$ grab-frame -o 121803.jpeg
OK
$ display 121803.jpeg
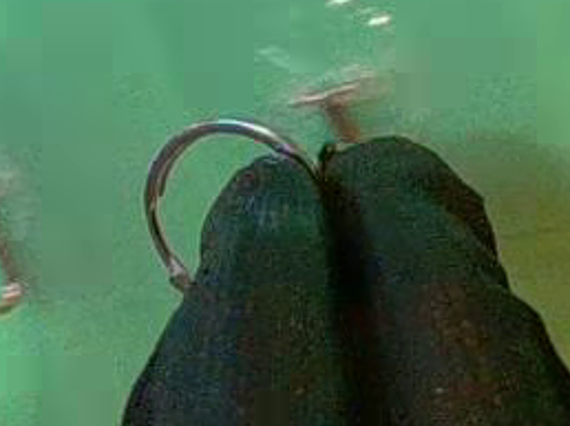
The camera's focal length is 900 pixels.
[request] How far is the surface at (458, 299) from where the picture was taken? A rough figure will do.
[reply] 7 centimetres.
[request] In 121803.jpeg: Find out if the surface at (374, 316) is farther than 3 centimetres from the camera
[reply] Yes.
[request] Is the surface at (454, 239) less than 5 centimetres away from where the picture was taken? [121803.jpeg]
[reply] No.
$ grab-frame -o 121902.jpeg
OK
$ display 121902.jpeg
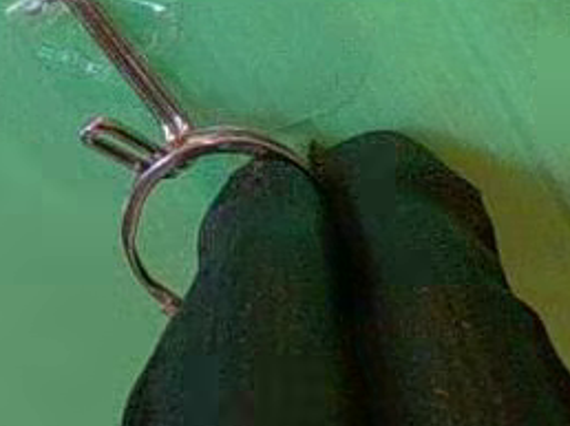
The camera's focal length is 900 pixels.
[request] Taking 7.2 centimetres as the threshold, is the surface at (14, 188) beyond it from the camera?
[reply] Yes.
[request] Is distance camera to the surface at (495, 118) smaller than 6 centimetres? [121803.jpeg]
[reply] No.
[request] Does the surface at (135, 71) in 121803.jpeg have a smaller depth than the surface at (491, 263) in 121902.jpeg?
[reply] No.
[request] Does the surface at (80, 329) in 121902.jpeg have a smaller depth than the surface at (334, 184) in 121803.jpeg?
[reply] No.
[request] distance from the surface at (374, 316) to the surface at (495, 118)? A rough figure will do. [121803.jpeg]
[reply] 5 centimetres.
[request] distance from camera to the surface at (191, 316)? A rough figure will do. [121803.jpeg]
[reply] 7 centimetres.
